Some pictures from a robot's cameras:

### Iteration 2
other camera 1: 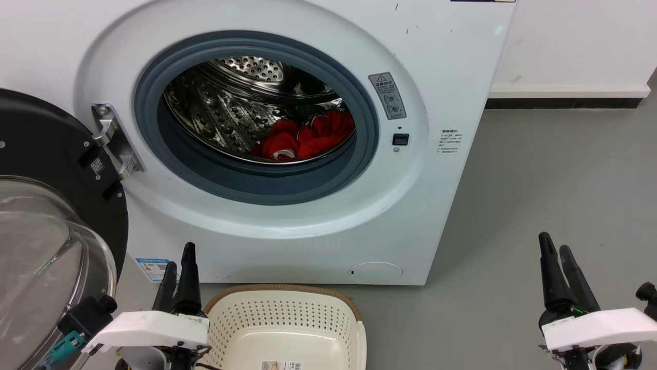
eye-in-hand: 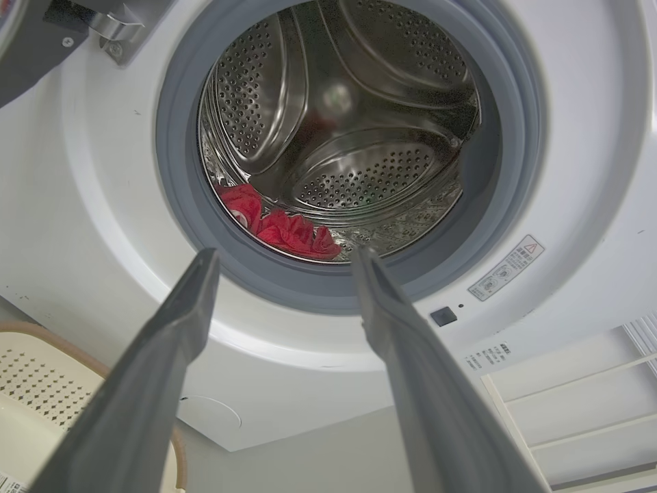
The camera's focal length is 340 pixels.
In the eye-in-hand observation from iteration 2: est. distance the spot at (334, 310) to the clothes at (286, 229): 16.1 centimeters

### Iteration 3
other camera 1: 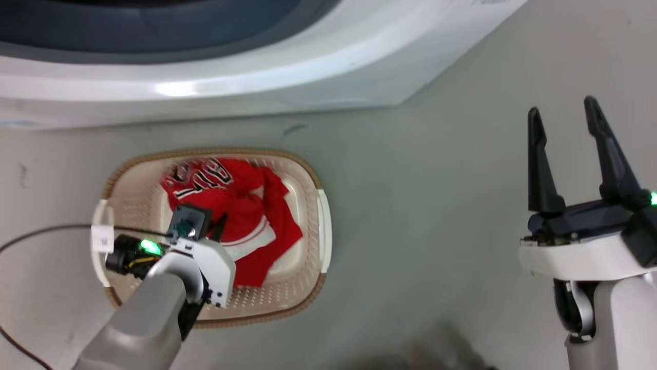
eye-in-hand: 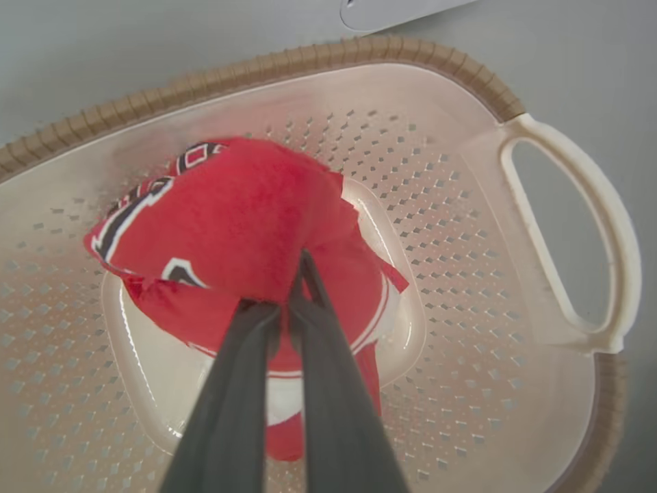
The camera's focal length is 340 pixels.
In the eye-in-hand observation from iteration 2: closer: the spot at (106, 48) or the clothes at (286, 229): the spot at (106, 48)
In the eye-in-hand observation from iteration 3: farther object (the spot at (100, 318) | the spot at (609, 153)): the spot at (609, 153)
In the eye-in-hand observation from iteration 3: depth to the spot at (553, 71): 34.4 centimeters
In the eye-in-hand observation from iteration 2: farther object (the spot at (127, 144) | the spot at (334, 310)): the spot at (334, 310)
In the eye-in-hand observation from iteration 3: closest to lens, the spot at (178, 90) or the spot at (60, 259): the spot at (178, 90)
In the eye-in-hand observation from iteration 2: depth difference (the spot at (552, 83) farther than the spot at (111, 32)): 3.6 centimeters
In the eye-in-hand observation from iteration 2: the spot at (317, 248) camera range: 51.5 centimeters
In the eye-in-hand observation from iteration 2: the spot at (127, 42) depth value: 25.5 centimeters
